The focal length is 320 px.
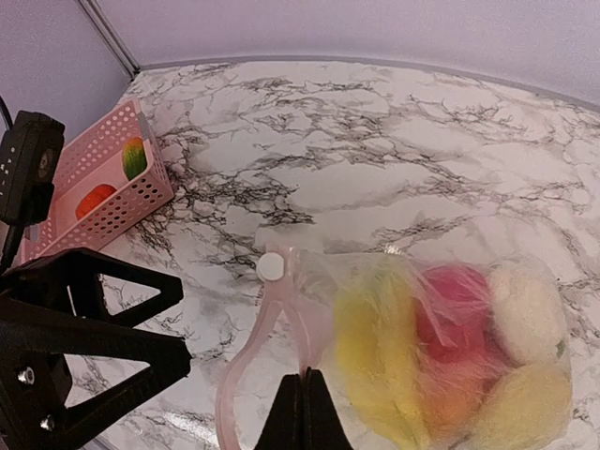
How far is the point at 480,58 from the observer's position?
1.464 feet

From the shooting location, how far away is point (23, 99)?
1.607 ft

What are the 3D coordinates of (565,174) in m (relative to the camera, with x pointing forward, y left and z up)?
(0.348, -0.394, 0.069)

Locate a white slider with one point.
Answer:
(271, 266)

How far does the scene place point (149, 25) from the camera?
604mm

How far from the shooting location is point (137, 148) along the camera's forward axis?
46.5 cm

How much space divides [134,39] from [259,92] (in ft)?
1.38

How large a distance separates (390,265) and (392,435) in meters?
0.18

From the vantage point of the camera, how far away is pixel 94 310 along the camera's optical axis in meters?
0.17

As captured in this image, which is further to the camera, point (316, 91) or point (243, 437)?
point (316, 91)

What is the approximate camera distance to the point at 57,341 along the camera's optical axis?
0.08 m

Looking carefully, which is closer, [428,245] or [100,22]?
[428,245]

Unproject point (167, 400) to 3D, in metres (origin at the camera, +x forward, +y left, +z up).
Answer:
(0.340, 0.157, -0.222)

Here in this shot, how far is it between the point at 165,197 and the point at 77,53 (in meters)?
0.51

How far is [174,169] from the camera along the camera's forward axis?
503 mm

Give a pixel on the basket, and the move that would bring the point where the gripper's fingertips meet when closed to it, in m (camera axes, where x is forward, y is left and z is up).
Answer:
(112,202), offset (0.312, 0.255, 0.080)

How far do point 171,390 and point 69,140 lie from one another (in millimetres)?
633

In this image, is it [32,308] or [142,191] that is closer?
[32,308]

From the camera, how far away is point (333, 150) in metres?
0.45
